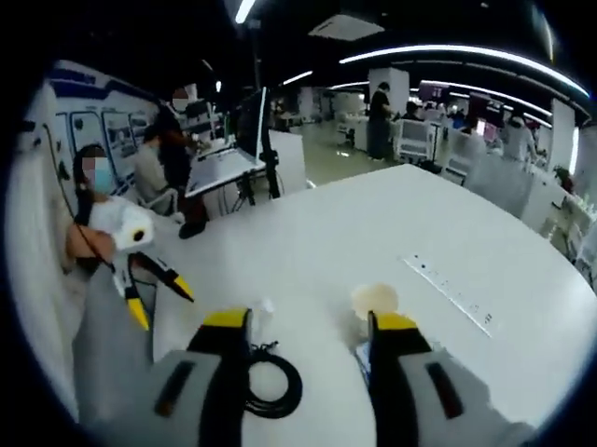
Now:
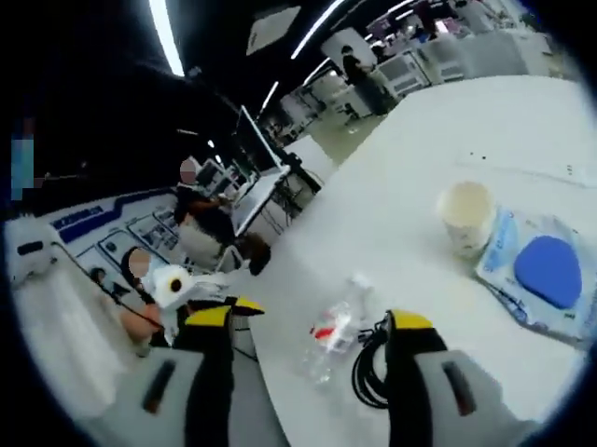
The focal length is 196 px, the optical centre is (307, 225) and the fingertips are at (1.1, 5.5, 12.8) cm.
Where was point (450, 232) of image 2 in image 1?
[351, 315]
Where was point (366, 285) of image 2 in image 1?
[269, 311]
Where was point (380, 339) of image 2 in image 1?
[259, 357]
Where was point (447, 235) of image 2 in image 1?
[350, 313]
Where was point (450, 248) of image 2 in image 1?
[347, 322]
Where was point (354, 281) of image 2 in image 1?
[261, 300]
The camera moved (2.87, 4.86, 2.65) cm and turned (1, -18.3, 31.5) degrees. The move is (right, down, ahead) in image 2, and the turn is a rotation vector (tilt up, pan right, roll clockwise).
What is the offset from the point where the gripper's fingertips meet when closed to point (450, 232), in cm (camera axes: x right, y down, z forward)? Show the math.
Same point in image 1: (351, 315)
Lens distortion: too large to triangulate
Estimated depth ≈ 18.1 cm
Right of the camera ≈ 16.3 cm
Down from the camera ≈ 0.7 cm
From the fingertips = (right, down, depth) - fingertips = (16.3, 0.7, 18.1) - (1.1, 5.5, 12.8) = (15.2, -4.8, 5.3) cm
If I closed now, would that point be between the fingertips? no
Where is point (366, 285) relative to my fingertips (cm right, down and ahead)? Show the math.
Same point in image 1: (269, 311)
Lens distortion: too large to triangulate
Estimated depth ≈ 26.2 cm
Right of the camera ≈ 8.4 cm
Down from the camera ≈ 8.6 cm
From the fingertips = (right, down, depth) - fingertips = (8.4, 8.6, 26.2) - (1.1, 5.5, 12.8) = (7.3, 3.1, 13.4) cm
If I closed now, would that point be between the fingertips? no
